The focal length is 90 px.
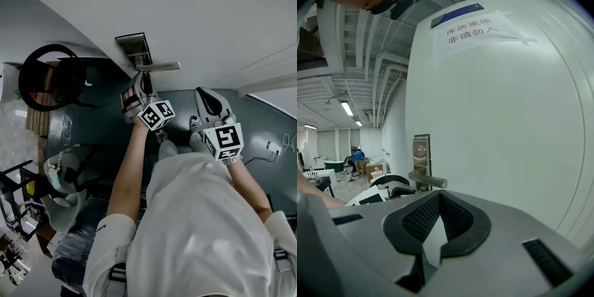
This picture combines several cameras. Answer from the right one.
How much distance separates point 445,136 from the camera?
0.245m

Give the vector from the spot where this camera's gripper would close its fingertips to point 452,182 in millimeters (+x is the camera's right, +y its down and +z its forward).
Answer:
(36, 47, 140)

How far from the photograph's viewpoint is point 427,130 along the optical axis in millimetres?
275

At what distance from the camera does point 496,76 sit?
162 millimetres

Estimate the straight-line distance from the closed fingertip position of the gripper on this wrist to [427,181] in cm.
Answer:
11.4

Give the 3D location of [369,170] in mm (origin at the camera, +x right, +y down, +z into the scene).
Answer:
(-2720, 797, 2443)

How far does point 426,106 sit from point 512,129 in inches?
9.90

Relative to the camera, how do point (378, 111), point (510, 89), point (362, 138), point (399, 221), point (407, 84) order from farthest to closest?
point (362, 138)
point (378, 111)
point (407, 84)
point (510, 89)
point (399, 221)

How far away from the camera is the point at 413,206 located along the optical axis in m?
0.066

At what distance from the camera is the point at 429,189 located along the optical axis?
0.939 ft

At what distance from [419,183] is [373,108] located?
2.904 meters

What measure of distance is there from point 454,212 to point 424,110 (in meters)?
0.287

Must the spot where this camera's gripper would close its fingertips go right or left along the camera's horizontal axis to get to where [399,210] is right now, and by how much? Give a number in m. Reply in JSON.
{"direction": "left", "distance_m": 0.022}

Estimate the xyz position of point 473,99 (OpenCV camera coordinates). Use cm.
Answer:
(7.1, -12.1, 19.7)

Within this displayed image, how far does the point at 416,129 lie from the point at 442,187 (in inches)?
8.42

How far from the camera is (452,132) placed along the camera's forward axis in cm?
23.4

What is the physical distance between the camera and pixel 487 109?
0.185m

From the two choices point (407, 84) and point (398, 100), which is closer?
point (407, 84)

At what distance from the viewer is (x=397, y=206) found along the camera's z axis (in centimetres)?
6.2

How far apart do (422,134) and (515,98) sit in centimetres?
27.9

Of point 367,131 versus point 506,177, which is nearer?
point 506,177

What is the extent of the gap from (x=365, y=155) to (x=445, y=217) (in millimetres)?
4994

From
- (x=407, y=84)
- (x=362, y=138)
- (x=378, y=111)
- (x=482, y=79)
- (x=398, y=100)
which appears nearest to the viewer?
(x=482, y=79)

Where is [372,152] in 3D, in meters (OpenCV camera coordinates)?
(-3.564, 0.194, 3.449)

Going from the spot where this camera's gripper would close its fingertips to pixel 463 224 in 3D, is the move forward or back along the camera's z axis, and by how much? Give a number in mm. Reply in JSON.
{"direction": "back", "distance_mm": 43}

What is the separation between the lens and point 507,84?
155 mm

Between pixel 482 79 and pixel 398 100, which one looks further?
pixel 398 100
